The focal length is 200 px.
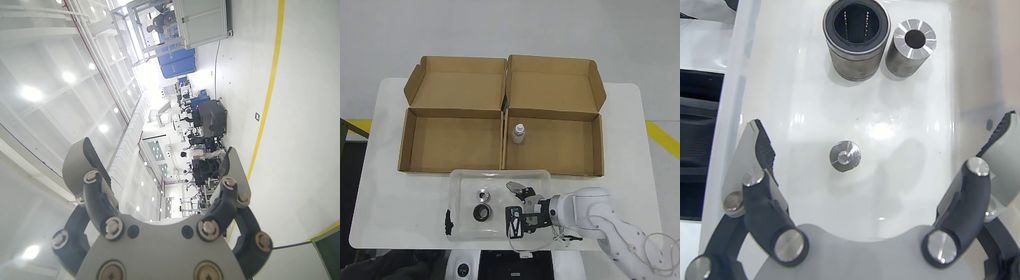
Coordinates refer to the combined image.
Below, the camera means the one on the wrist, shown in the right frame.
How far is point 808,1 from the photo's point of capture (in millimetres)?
214

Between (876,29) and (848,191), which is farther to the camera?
(848,191)

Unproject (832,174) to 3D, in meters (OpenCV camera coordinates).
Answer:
(-0.018, 0.034, 0.214)

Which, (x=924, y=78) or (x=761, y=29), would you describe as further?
(x=924, y=78)

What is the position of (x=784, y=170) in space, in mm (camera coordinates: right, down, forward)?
(-65, 29, 215)

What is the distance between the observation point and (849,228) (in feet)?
0.701

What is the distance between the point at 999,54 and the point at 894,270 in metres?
0.166

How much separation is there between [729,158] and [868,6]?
0.139 metres

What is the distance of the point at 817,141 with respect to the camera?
0.214m

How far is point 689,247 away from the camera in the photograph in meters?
0.458

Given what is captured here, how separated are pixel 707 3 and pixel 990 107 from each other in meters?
1.086

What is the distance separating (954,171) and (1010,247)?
14.0cm

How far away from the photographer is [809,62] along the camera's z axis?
214 mm

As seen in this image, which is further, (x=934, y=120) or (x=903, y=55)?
(x=934, y=120)

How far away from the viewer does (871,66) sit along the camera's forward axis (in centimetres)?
17.3

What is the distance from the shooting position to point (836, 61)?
173 mm

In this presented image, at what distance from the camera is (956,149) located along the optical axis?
206 mm
